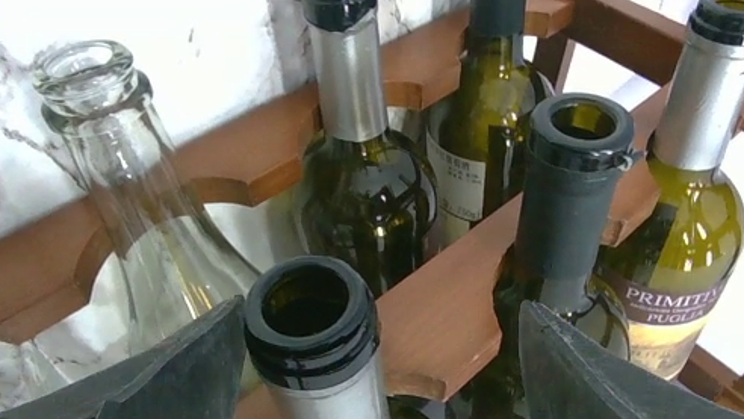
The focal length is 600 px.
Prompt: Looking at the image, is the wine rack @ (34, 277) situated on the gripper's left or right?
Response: Left

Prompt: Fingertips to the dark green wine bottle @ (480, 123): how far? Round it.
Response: Roughly 17cm

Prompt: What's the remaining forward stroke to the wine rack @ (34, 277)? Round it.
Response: Roughly 3cm

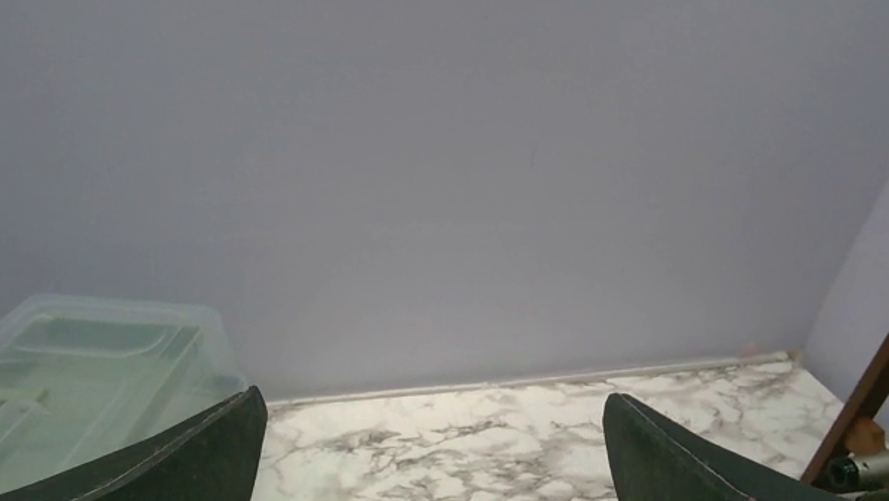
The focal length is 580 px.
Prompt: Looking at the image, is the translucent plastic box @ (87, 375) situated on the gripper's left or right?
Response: Left

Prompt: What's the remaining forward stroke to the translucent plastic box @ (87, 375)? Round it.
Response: Roughly 20cm

